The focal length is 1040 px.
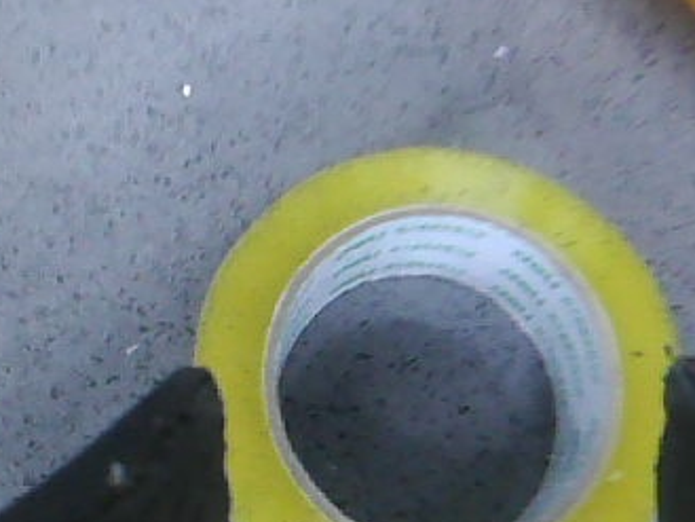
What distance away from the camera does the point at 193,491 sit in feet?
0.337

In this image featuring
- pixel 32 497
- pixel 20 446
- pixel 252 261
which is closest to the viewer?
pixel 32 497

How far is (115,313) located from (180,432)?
0.189m

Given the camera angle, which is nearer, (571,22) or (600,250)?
(600,250)

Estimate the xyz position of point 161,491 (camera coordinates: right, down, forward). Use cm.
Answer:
(-1.6, 1.9, 9.3)

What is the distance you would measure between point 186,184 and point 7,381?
68mm

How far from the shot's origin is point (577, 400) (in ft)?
0.860

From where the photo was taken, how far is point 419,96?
0.307 m

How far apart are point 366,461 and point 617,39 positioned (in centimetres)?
15.1

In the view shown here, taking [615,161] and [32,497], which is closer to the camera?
[32,497]

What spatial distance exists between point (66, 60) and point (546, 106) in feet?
0.459

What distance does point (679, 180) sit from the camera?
303 millimetres

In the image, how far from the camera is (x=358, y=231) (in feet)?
0.805

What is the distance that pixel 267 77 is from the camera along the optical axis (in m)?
0.306

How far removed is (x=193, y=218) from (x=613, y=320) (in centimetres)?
11.8

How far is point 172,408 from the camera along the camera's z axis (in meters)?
0.100

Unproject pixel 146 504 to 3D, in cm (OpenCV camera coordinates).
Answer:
(-1.6, 2.0, 8.9)

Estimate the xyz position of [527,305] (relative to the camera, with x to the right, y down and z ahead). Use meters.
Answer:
(0.048, 0.012, 0.275)

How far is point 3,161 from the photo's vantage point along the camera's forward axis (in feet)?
0.961

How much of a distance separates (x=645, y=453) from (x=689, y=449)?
0.133 metres

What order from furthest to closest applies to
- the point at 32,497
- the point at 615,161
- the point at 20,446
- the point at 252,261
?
1. the point at 615,161
2. the point at 20,446
3. the point at 252,261
4. the point at 32,497

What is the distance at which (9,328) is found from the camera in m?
0.278

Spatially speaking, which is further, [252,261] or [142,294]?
[142,294]
